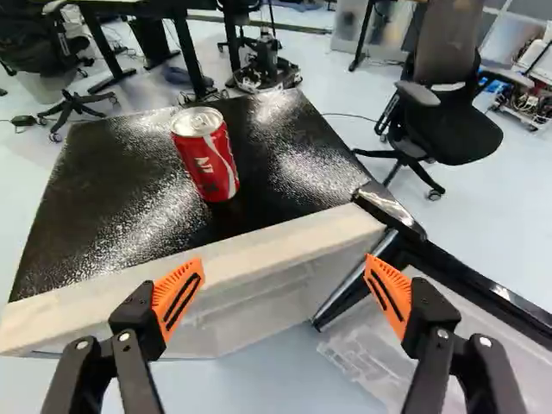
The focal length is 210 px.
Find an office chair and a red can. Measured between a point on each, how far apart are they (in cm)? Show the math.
Office chair: pixel (448, 125), depth: about 103.8 cm
Red can: pixel (208, 155), depth: about 23.2 cm
Difference in the image plane: about 101.0 cm
Depth difference = 103.8 - 23.2 = 80.6 cm
Distance = sqrt(difference in the image plane^2 + depth difference^2) = sqrt(101.0^2 + 80.6^2) = 129.2 cm
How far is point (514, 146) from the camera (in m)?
1.729
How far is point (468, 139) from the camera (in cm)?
100.6
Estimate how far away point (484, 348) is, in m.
0.095
